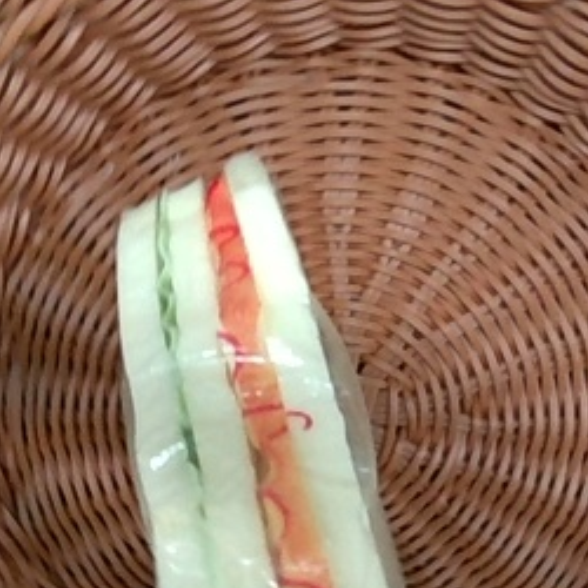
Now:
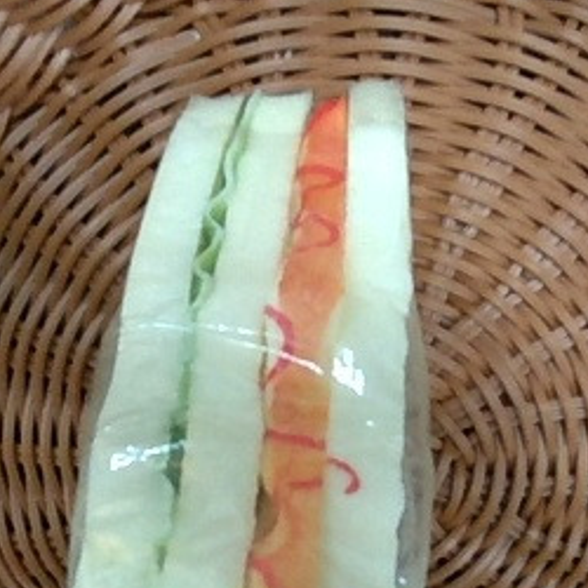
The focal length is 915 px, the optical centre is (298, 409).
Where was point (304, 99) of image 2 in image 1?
[198, 185]
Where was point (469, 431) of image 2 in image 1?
[402, 366]
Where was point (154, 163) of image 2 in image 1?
[112, 266]
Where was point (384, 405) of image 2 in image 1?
[311, 366]
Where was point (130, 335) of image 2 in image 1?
[137, 384]
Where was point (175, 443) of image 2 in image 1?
[187, 439]
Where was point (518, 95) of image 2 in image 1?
[343, 123]
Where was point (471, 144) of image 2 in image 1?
[324, 169]
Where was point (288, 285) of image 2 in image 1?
[225, 313]
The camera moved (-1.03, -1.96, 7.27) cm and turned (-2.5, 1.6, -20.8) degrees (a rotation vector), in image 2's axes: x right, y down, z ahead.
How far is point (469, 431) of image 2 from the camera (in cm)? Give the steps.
Same point in image 1: (402, 366)
Lens distortion: small
With the camera's turn undone = (402, 366) rotated by (2.5, -1.6, 20.8) degrees = (393, 362)
Parallax in x = 393 - 469 = -76 px
Pixels from centre = 393 - 298 = 95 px
Depth = (focal length · move right - pixels from centre · move ahead) / parallax = (915 · (-1.03) - 95 · 7.27) / (-76) = (-942.45 - 690.65) / (-76) = -1633.1 / (-76) = 21.5 cm
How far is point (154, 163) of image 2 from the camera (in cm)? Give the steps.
Same point in image 1: (112, 266)
Lens distortion: small
With the camera's turn undone = (112, 266) rotated by (2.5, -1.6, 20.8) degrees = (155, 162)
Parallax in x = 155 - 154 = 1 px, too small to triangulate
Estimated depth ≈ 21.0 cm
